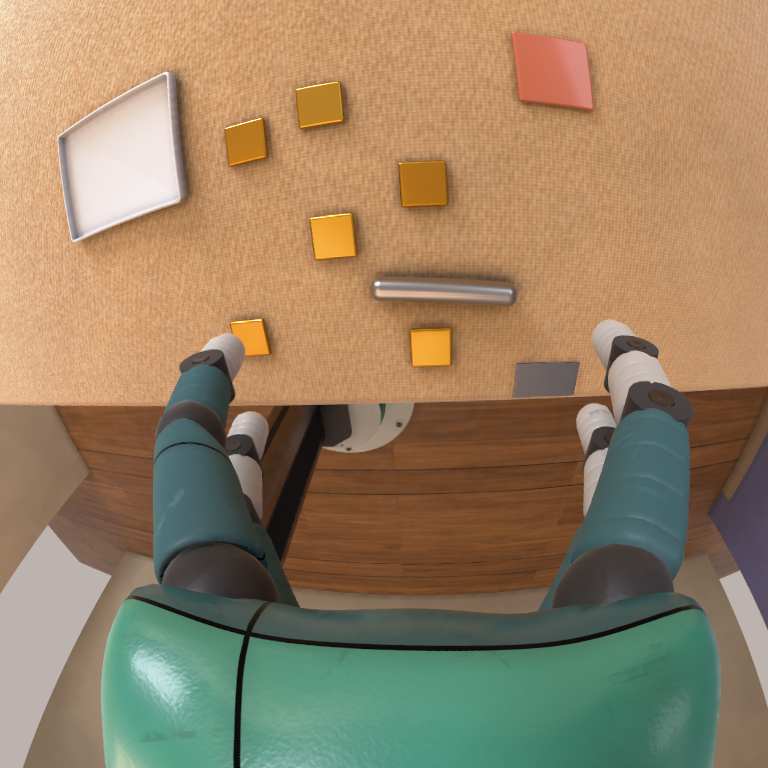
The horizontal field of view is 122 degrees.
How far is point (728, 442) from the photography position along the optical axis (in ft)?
3.955

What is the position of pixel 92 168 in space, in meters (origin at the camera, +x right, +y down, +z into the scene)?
(-0.323, -0.238, 0.256)

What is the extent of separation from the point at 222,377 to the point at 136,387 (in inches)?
15.94

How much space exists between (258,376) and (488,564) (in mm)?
1777

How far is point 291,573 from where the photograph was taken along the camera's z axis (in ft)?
6.239

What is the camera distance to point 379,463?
1.379m

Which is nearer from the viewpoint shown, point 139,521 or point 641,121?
point 641,121

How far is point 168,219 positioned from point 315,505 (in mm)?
1443

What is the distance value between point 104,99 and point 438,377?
1.598 feet

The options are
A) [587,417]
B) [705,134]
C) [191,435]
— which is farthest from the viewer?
[705,134]

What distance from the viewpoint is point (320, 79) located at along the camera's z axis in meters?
0.225

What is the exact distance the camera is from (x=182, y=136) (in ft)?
0.818

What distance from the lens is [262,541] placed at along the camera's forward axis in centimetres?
9.1

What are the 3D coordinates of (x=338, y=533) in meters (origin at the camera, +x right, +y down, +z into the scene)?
(-0.220, 0.722, 1.637)

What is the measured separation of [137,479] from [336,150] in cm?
204.5

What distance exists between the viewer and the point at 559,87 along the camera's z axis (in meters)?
0.204

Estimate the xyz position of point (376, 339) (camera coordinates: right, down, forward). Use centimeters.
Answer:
(-0.7, -4.2, 34.3)

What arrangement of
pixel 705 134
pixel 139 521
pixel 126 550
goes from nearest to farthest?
pixel 705 134 < pixel 139 521 < pixel 126 550

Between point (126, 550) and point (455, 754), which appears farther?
point (126, 550)

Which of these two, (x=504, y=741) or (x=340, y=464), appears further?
(x=340, y=464)

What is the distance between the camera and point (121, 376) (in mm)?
394

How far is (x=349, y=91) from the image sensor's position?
23.0 cm

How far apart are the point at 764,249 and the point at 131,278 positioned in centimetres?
73.9
